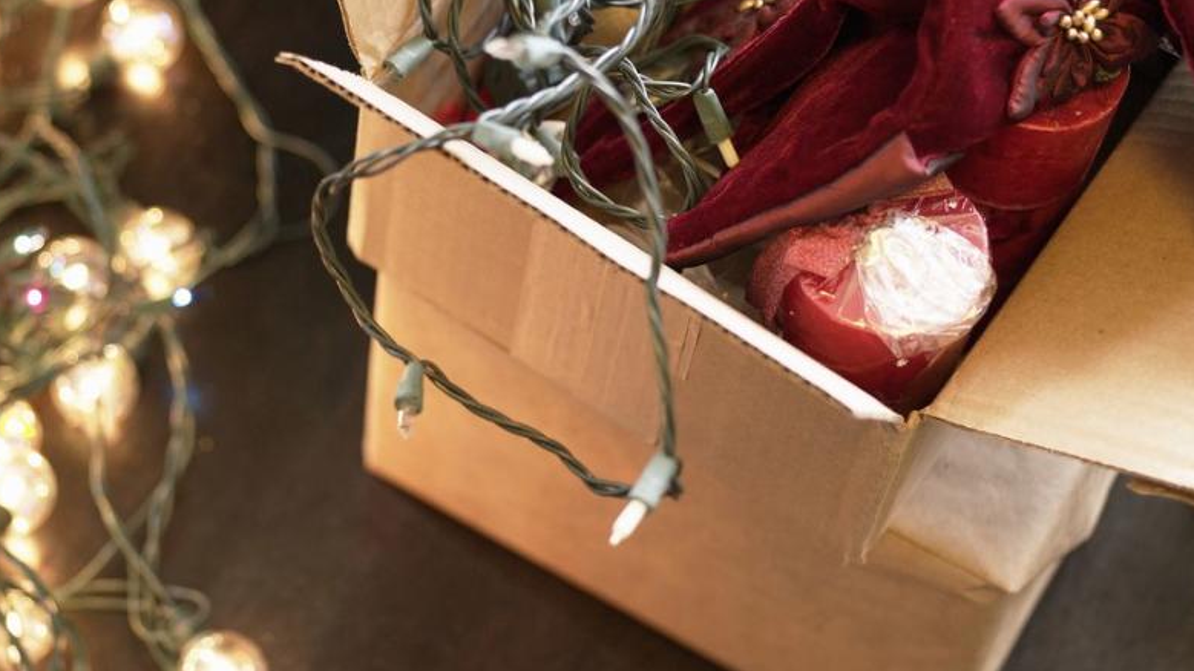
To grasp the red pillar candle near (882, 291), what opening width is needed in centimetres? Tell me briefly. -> To grasp the red pillar candle near (882, 291), the gripper must open about 7.9 cm.
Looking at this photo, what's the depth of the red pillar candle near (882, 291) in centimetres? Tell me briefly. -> The camera is separated from the red pillar candle near (882, 291) by 107.8 cm.
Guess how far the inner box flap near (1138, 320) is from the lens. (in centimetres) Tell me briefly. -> The distance from the camera to the inner box flap near (1138, 320) is 109.1 cm.
